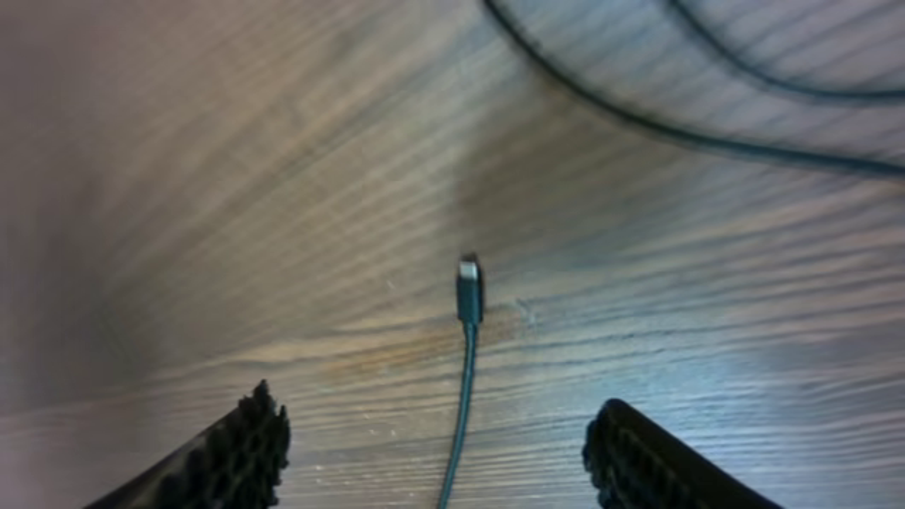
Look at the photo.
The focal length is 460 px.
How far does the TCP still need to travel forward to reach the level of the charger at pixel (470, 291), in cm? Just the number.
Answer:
10.4
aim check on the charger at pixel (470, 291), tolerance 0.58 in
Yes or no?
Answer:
no
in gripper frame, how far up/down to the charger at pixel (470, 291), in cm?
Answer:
down by 2.8
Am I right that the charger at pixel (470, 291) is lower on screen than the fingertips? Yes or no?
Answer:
no
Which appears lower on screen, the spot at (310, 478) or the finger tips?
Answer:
the spot at (310, 478)
